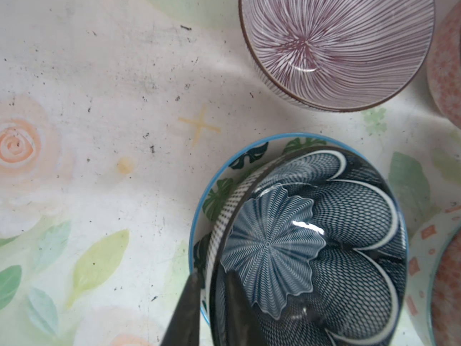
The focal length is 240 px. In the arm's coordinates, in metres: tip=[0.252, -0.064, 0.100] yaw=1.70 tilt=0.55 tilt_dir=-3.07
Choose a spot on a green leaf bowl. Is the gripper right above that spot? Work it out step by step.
Green leaf bowl: at (214, 199)
Going straight down, the gripper lands at: (211, 283)
Offset right in the image ≈ 0.003 m
Offset up in the image ≈ 0.029 m
Image right, in the arm's axes = (cos(yaw), sin(yaw)) = (cos(1.70), sin(1.70)) = (-0.129, 0.992)
Image up, in the arm's axes = (-sin(yaw), cos(yaw)) = (-0.992, -0.129)
Move = offset right · image right + offset up · image up = 0.003 · (-0.129, 0.992) + 0.029 · (-0.992, -0.129) = (-0.029, -0.001) m
Target = tip + move = (0.252, -0.064) + (-0.029, -0.001) = (0.223, -0.065) m
Distance to move = √((-0.029)² + (-0.001)²) = 0.029 m
Lined up (within 0.02 m)? 0.029 ≥ 0.02, so no
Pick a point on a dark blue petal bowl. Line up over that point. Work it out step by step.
Dark blue petal bowl: at (317, 252)
Going straight down, the gripper lands at: (211, 283)
Offset right in the image ≈ 0.069 m
Offset up in the image ≈ -0.005 m (measured parallel to the ground, though from here the point appears above the landing spot)
Image right, in the arm's axes = (cos(yaw), sin(yaw)) = (cos(1.70), sin(1.70)) = (-0.129, 0.992)
Image up, in the arm's axes = (-sin(yaw), cos(yaw)) = (-0.992, -0.129)
Move = offset right · image right + offset up · image up = 0.069 · (-0.129, 0.992) + (-0.005) · (-0.992, -0.129) = (-0.004, 0.069) m
Target = tip + move = (0.252, -0.064) + (-0.004, 0.069) = (0.248, 0.005) m
Distance to move = √((-0.004)² + 0.069²) = 0.069 m
Lined up before moving (within 0.02 m)? 0.069 ≥ 0.02, so no
